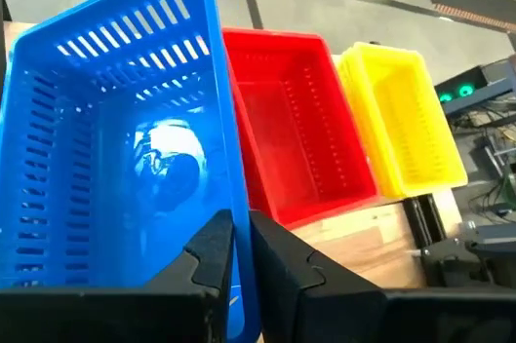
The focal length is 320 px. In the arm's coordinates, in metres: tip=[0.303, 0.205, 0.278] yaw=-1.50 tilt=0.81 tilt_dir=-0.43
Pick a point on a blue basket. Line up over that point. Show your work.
Blue basket: pixel (84, 193)
Where the gripper would land: (109, 264)
Error right in the image: about -0.047 m
Error up in the image: about 0.036 m
Image right, in the arm's axes = (cos(yaw), sin(yaw)) = (cos(-1.50), sin(-1.50)) = (0.071, -0.997)
Image up, in the arm's axes = (-sin(yaw), cos(yaw)) = (0.997, 0.071)
Move = error right * image right + error up * image up = -0.047 * (0.071, -0.997) + 0.036 * (0.997, 0.071) = (0.033, 0.049) m
New position = tip + move = (0.303, 0.205) + (0.033, 0.049) = (0.336, 0.254) m
Length of the move = sqrt(0.033^2 + 0.049^2) = 0.059 m
Lined up before moving (within 0.02 m)? 0.059 >= 0.02, so no
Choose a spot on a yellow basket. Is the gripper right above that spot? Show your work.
Yellow basket: pixel (410, 144)
Where the gripper would land: (109, 264)
Error right in the image: about 0.305 m
Error up in the image: about 0.137 m
Image right, in the arm's axes = (cos(yaw), sin(yaw)) = (cos(-1.50), sin(-1.50)) = (0.071, -0.997)
Image up, in the arm's axes = (-sin(yaw), cos(yaw)) = (0.997, 0.071)
Move = error right * image right + error up * image up = 0.305 * (0.071, -0.997) + 0.137 * (0.997, 0.071) = (0.158, -0.294) m
New position = tip + move = (0.303, 0.205) + (0.158, -0.294) = (0.461, -0.089) m
Length of the move = sqrt(0.158^2 + (-0.294)^2) = 0.334 m
Lined up (within 0.02 m)? 0.334 >= 0.02, so no
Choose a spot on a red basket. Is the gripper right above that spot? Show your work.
Red basket: pixel (309, 178)
Where the gripper would land: (109, 264)
Error right in the image: about 0.169 m
Error up in the image: about 0.083 m
Image right, in the arm's axes = (cos(yaw), sin(yaw)) = (cos(-1.50), sin(-1.50)) = (0.071, -0.997)
Image up, in the arm's axes = (-sin(yaw), cos(yaw)) = (0.997, 0.071)
Move = error right * image right + error up * image up = 0.169 * (0.071, -0.997) + 0.083 * (0.997, 0.071) = (0.095, -0.163) m
New position = tip + move = (0.303, 0.205) + (0.095, -0.163) = (0.398, 0.042) m
Length of the move = sqrt(0.095^2 + (-0.163)^2) = 0.189 m
Lined up (within 0.02 m)? 0.189 >= 0.02, so no
